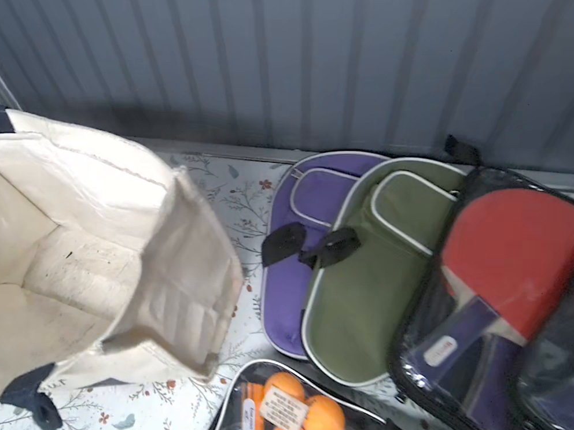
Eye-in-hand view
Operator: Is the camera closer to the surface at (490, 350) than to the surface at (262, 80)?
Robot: Yes.
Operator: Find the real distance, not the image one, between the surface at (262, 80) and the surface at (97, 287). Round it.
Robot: ~14 inches
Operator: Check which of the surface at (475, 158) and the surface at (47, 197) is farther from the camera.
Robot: The surface at (475, 158) is farther.
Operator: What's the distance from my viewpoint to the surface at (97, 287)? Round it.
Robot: Roughly 20 inches.
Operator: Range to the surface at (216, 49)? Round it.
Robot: About 21 inches from the camera.
